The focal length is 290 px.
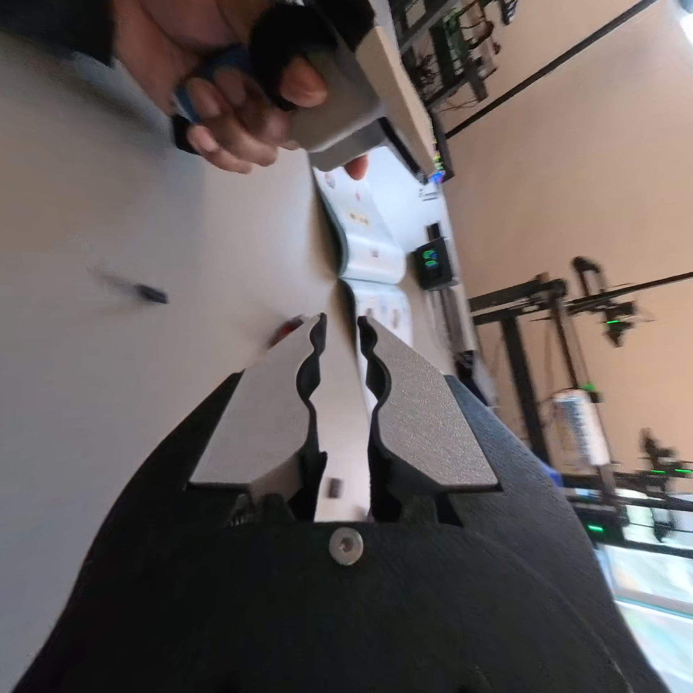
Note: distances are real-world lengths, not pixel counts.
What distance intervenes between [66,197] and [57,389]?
0.10 meters

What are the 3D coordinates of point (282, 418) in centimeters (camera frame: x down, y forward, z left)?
(2.0, 7.9, 1.7)

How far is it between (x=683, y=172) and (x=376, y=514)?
116.51 inches

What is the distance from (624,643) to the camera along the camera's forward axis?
44 millimetres

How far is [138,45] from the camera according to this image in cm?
16.0

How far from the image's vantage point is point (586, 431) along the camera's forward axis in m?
1.24

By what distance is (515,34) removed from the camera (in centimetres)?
247.3

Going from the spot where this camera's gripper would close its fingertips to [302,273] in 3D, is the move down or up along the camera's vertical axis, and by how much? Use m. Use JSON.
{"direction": "up", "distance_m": 0.057}

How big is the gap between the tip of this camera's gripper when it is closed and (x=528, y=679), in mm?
131

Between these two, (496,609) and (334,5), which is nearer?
(496,609)

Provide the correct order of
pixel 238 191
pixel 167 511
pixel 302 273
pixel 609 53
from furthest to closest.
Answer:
pixel 609 53 → pixel 302 273 → pixel 238 191 → pixel 167 511

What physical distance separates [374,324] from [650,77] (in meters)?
3.28

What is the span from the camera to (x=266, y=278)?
24.8cm

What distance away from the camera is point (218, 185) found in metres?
0.23

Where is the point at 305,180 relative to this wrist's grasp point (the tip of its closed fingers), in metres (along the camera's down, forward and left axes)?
(-0.167, 0.165, 0.043)

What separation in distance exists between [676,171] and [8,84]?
306.4 cm

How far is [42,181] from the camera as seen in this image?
0.489 feet

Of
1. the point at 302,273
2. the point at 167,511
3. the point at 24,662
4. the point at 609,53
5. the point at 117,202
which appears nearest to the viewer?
the point at 167,511

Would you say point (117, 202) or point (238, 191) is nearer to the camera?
point (117, 202)

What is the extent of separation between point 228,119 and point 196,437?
0.18m

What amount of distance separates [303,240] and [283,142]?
0.365 feet

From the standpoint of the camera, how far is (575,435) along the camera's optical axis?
1.22 m

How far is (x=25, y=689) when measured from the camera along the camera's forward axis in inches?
1.54

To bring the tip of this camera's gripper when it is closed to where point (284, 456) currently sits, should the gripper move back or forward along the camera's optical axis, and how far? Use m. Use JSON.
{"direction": "back", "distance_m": 0.084}

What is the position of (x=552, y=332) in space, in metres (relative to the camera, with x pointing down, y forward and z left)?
(-0.105, 2.255, -1.600)

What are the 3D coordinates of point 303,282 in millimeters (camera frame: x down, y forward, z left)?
(-61, 281, 42)

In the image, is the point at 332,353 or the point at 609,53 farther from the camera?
the point at 609,53
